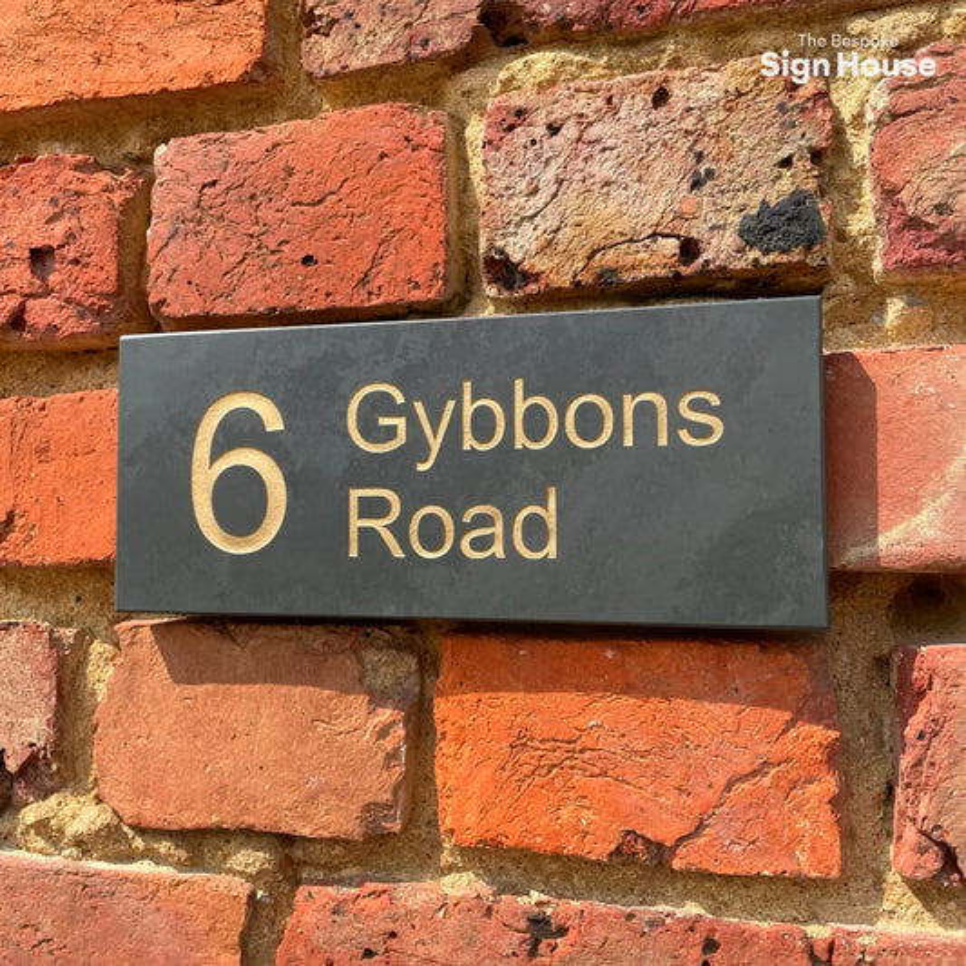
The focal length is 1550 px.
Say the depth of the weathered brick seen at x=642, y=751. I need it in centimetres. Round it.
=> The depth is 50 centimetres.
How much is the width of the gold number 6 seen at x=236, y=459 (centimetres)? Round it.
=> It measures about 3 centimetres.
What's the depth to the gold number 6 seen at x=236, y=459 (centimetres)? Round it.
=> 53 centimetres from the camera.
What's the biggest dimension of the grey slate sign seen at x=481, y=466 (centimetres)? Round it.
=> My estimate is 23 centimetres.
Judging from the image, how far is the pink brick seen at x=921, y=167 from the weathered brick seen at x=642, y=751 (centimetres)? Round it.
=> It's about 21 centimetres.
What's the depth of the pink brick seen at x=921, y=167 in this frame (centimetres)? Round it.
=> 49 centimetres, roughly.
